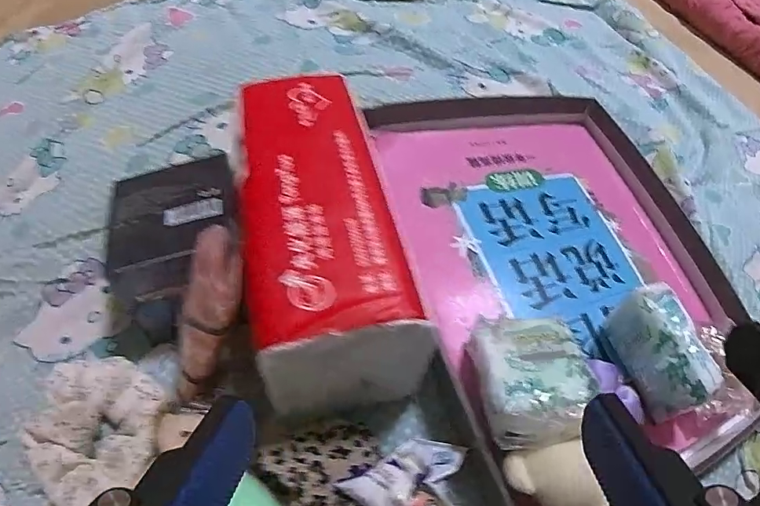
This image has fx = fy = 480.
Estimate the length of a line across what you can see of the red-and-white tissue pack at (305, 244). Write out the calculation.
Real size ≈ 6.8 cm
Edge pixels: (244, 256), (395, 228)
Apparent size = √((395 − 244)² + (256 − 228)²) = 154 px
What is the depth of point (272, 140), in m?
0.237
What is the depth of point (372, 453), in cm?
22.9
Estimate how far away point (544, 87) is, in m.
0.449
